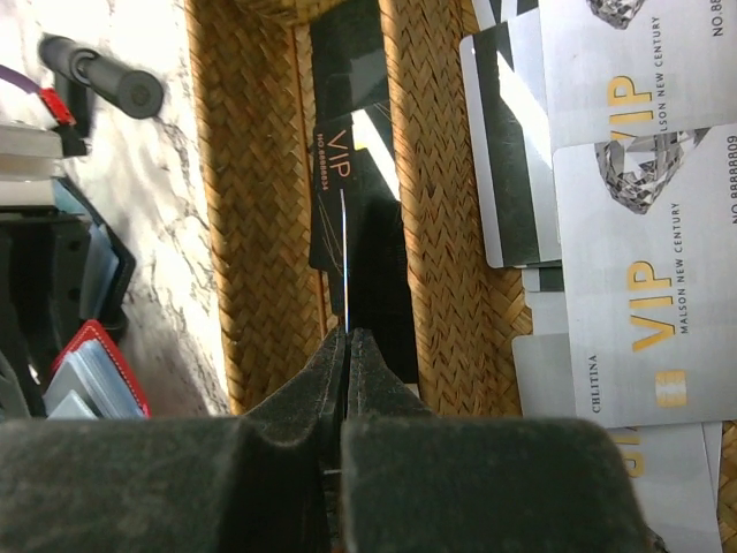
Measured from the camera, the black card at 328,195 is 7.8 inches away.
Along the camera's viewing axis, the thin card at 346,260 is 7.6 inches out.
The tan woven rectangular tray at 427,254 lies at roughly 5.0 inches from the camera.
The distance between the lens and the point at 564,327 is 6.0 inches.
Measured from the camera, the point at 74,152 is 9.5 inches away.
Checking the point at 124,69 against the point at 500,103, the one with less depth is the point at 500,103.
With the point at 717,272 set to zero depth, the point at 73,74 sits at 6.0 inches.
